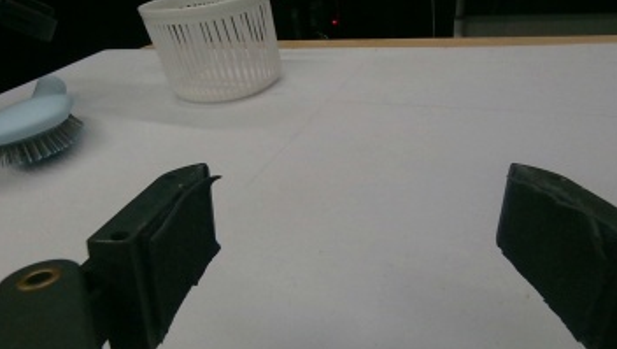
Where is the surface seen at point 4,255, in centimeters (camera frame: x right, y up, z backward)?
(-18.9, -5.0, -24.5)

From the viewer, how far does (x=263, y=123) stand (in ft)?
1.104

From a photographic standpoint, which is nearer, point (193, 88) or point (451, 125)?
point (451, 125)

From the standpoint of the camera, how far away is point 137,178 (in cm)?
29.6

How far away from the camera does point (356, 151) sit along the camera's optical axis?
27.4 cm

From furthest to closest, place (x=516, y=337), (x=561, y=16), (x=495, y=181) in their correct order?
(x=561, y=16)
(x=495, y=181)
(x=516, y=337)

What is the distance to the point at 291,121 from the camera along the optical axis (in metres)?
0.330

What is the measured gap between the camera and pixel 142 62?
0.572 m

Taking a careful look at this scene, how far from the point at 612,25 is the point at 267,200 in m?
1.642

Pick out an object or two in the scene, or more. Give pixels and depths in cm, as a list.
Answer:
- brush (30, 123): 30.9 cm

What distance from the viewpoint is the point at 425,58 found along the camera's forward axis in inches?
15.96

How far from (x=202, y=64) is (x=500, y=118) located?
266 mm

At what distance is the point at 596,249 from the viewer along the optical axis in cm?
6.6

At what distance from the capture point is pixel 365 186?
0.786ft

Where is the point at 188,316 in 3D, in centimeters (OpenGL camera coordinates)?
(-5.6, -6.7, -18.1)

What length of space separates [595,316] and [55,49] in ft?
4.949

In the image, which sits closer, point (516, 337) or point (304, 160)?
point (516, 337)

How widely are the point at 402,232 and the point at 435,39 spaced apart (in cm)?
39.2
